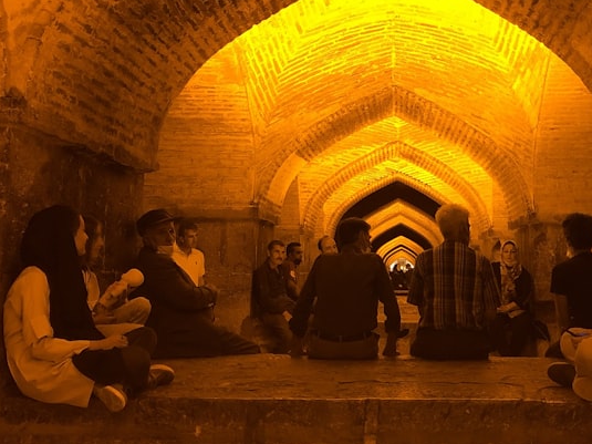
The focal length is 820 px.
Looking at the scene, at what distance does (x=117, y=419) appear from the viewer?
11.7ft

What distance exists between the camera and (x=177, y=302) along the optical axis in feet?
15.8

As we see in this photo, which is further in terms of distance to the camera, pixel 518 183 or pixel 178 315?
pixel 518 183

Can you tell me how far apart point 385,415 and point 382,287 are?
1.28 metres

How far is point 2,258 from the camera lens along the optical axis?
3.70 metres

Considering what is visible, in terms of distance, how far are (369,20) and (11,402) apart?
5955 mm

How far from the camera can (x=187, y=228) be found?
577 centimetres

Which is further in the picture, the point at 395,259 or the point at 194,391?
the point at 395,259

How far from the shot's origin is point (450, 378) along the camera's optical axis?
406 cm

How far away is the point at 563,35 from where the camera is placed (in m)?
4.89

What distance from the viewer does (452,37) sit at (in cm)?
855

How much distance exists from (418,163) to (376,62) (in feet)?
14.7

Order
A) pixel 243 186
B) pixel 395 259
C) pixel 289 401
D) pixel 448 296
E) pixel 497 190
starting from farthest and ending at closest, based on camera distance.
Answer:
pixel 395 259 → pixel 497 190 → pixel 243 186 → pixel 448 296 → pixel 289 401

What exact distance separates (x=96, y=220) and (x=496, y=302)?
7.39ft

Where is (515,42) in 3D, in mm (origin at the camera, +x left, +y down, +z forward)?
(-2267, -1855, 8238)

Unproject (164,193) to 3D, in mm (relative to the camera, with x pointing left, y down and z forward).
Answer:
(1425, -325, 9160)

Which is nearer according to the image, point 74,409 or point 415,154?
point 74,409

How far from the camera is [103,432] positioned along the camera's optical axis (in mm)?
3589

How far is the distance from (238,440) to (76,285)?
0.93m

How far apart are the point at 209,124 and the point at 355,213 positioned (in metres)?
11.9

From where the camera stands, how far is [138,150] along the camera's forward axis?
16.6ft

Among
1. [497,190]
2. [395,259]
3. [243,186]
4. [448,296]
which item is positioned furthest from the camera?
[395,259]

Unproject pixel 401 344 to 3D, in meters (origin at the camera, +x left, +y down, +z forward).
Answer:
(-1.08, 1.25, 8.47)
